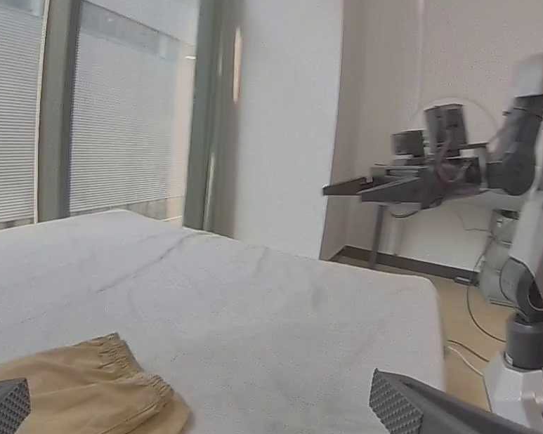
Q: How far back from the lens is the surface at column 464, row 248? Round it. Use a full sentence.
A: Along the camera's viewing axis, the surface at column 464, row 248 is 2.6 metres out.
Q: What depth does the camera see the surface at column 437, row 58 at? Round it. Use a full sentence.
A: The distance from the camera to the surface at column 437, row 58 is 2.5 metres.
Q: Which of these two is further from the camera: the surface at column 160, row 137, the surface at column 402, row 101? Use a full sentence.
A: In this photo, of the surface at column 160, row 137 and the surface at column 402, row 101, the more distant one is the surface at column 402, row 101.
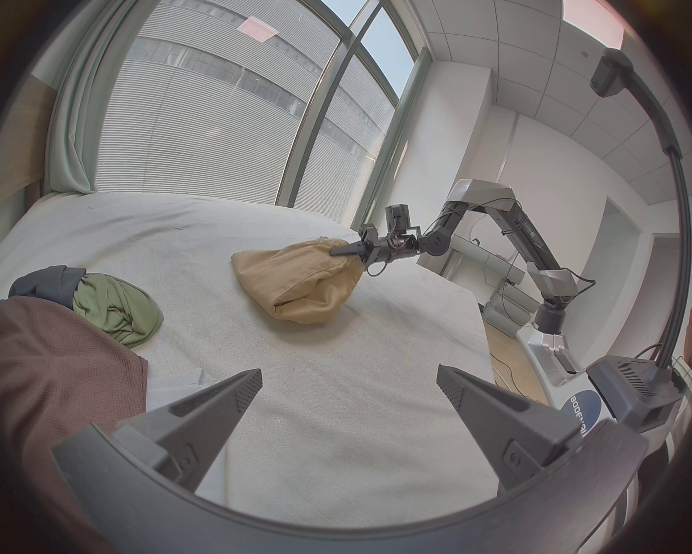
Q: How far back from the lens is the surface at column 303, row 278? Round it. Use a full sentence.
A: Along the camera's viewing axis, the surface at column 303, row 278 is 0.3 metres out.
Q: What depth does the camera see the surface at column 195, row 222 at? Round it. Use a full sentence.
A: The distance from the camera to the surface at column 195, row 222 is 0.5 metres.
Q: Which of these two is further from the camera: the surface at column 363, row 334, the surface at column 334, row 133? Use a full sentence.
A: In this photo, of the surface at column 363, row 334 and the surface at column 334, row 133, the more distant one is the surface at column 334, row 133.
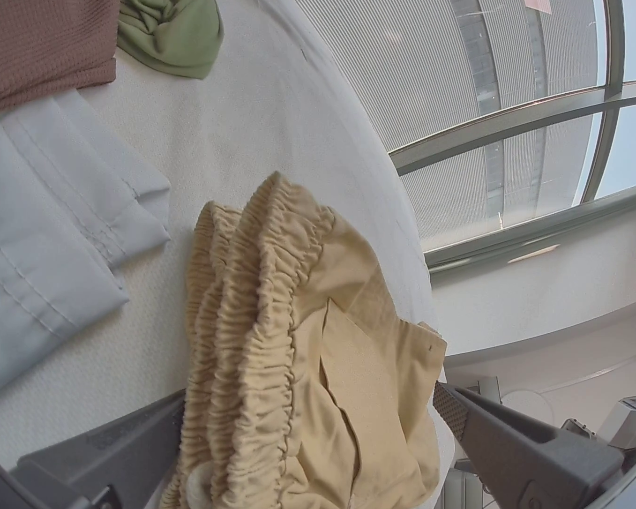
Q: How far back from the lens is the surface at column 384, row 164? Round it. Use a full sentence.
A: Along the camera's viewing axis, the surface at column 384, row 164 is 0.9 metres out.
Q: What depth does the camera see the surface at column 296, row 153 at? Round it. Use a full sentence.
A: The distance from the camera to the surface at column 296, row 153 is 0.2 metres.
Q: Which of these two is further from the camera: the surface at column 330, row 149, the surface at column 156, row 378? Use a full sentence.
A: In this photo, of the surface at column 330, row 149 and the surface at column 156, row 378, the more distant one is the surface at column 330, row 149.
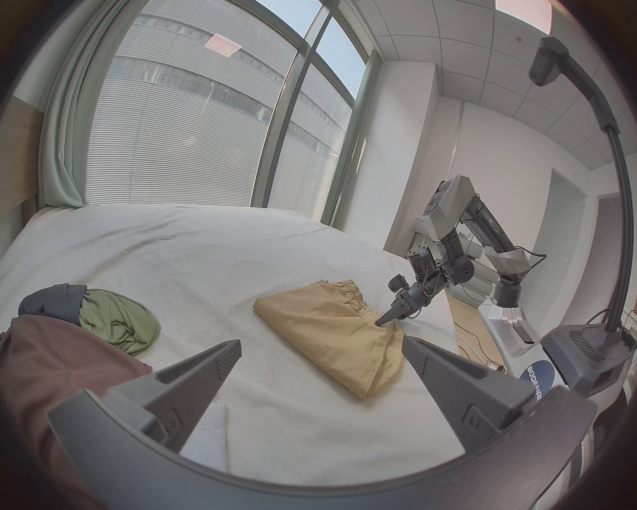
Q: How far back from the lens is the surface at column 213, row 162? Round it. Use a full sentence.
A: Along the camera's viewing axis, the surface at column 213, row 162 is 1.0 metres out.
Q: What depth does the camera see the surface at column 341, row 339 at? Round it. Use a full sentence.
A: The distance from the camera to the surface at column 341, row 339 is 0.3 metres.
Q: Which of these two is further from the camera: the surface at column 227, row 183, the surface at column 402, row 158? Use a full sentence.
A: In this photo, of the surface at column 227, row 183 and the surface at column 402, row 158, the more distant one is the surface at column 402, row 158.
